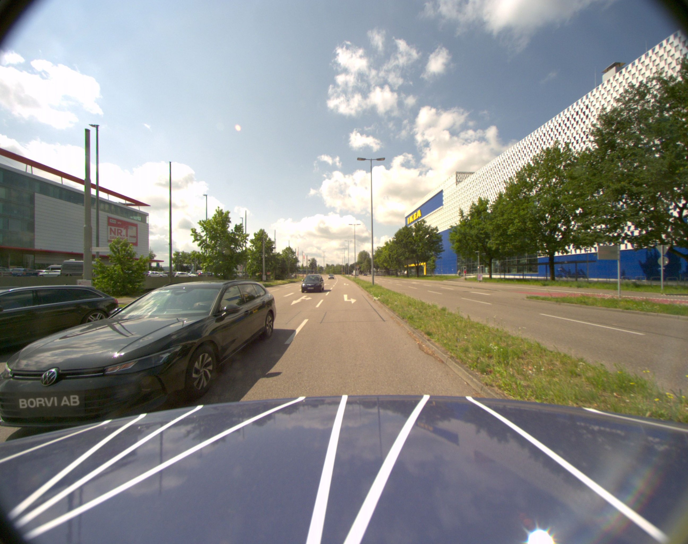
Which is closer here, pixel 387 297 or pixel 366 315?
pixel 366 315

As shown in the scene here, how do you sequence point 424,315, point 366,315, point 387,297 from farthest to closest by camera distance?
point 387,297 → point 366,315 → point 424,315

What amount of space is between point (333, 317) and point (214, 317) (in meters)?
5.02

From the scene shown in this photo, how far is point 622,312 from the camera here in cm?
951

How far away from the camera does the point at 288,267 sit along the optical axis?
61370 millimetres

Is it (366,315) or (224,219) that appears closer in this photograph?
(366,315)

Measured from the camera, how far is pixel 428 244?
59106mm

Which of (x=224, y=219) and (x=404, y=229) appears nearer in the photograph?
(x=224, y=219)

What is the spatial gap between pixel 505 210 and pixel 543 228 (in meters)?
5.17

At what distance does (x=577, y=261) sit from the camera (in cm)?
3178

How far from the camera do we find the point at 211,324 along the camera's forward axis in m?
3.63

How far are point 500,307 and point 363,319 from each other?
7341 mm

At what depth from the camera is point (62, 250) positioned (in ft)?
209

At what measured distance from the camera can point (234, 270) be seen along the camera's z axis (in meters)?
30.8

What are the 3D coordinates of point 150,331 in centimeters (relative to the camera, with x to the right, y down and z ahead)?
(-268, 77, 331)

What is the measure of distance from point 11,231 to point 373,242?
3286 inches

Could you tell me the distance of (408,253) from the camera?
60.3 meters

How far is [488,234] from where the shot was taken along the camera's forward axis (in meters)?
37.5

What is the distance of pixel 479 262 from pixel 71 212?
100891 millimetres

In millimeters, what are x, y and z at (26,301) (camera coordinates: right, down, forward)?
(-7459, 618, 5653)

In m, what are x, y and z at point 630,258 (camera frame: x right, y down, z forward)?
(37.89, -2.09, 32.10)

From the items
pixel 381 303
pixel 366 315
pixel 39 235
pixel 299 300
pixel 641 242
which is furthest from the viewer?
pixel 39 235

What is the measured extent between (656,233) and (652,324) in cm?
1893
